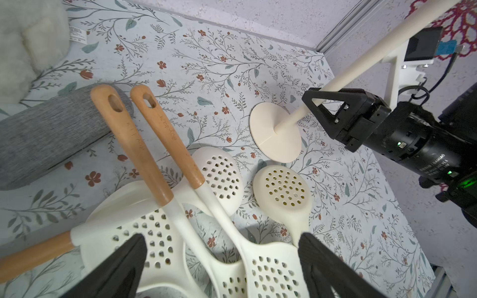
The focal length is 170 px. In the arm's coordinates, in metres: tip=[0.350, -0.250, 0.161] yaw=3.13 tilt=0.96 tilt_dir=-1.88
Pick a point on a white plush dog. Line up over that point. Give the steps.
White plush dog: at (33, 21)
Going straight down, the gripper lands at: (189, 236)
Gap right in the image ~ -0.199 m
Gap up in the image ~ 0.209 m
Image right, in the arm's axes = (cos(yaw), sin(yaw)) = (cos(3.13), sin(3.13)) = (-1.000, 0.012)
Image up, in the arm's axes = (-sin(yaw), cos(yaw)) = (-0.012, -1.000)
Move = gap right * image right + gap up * image up = -0.199 * (-1.000, 0.012) + 0.209 * (-0.012, -1.000) = (0.196, -0.211) m
New position = tip + move = (0.350, -0.250) + (0.196, -0.211) = (0.546, -0.461) m
Distance to move = sqrt(0.196**2 + (-0.211)**2) = 0.288 m
Lined up before the move (within 0.02 m)? 0.288 >= 0.02, so no
